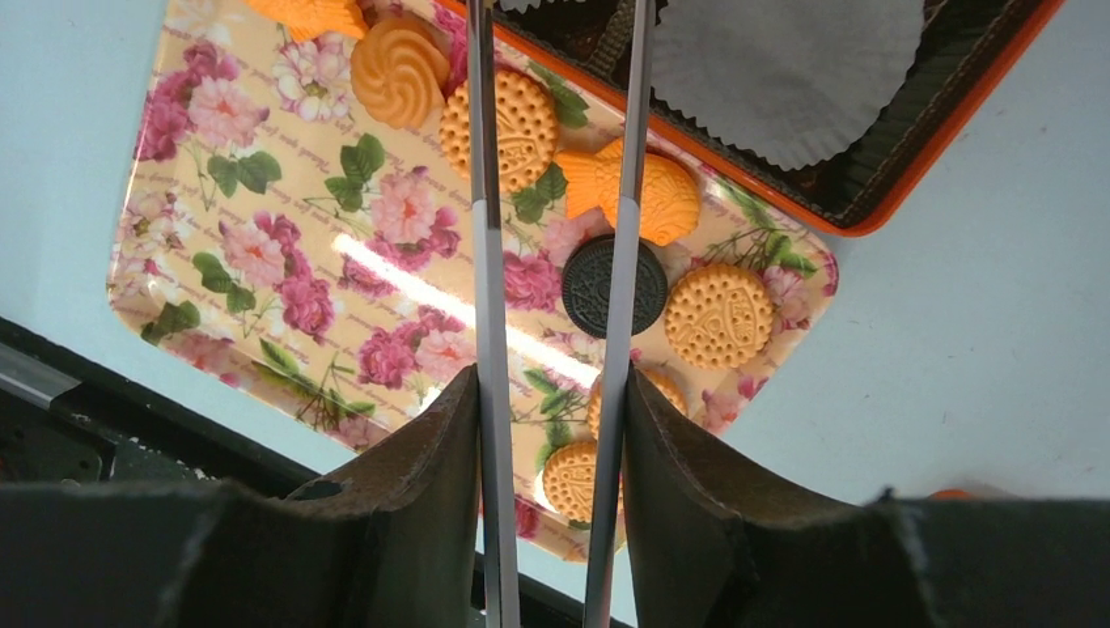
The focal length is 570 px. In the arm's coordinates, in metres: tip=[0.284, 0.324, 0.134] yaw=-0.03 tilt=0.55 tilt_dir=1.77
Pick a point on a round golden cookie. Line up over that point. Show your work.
Round golden cookie: pixel (719, 317)
Going straight down, the gripper lands at: (586, 270)
Offset right in the image ~ 0.059 m
Offset up in the image ~ -0.019 m
Image right, in the arm's axes = (cos(yaw), sin(yaw)) = (cos(-0.03), sin(-0.03)) = (1.000, -0.030)
Image up, in the arm's axes = (-sin(yaw), cos(yaw)) = (0.030, 1.000)
Move = offset right * image right + offset up * image up = 0.059 * (1.000, -0.030) + (-0.019) * (0.030, 1.000) = (0.058, -0.021) m
New position = tip + move = (0.284, 0.324) + (0.058, -0.021) = (0.342, 0.303) m
Distance to move = sqrt(0.058**2 + (-0.021)**2) = 0.062 m
Lined up to begin with (within 0.02 m)? 0.062 >= 0.02, so no
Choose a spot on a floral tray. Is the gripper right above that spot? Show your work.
Floral tray: pixel (291, 275)
Going straight down, the gripper lands at: (586, 270)
Offset right in the image ~ -0.145 m
Offset up in the image ~ -0.011 m
Image right, in the arm's axes = (cos(yaw), sin(yaw)) = (cos(-0.03), sin(-0.03)) = (1.000, -0.030)
Image up, in the arm's axes = (-sin(yaw), cos(yaw)) = (0.030, 1.000)
Move = offset right * image right + offset up * image up = -0.145 * (1.000, -0.030) + (-0.011) * (0.030, 1.000) = (-0.145, -0.007) m
New position = tip + move = (0.284, 0.324) + (-0.145, -0.007) = (0.139, 0.317) m
Distance to move = sqrt((-0.145)**2 + (-0.007)**2) = 0.145 m
Lined up (within 0.02 m)? 0.145 >= 0.02, so no
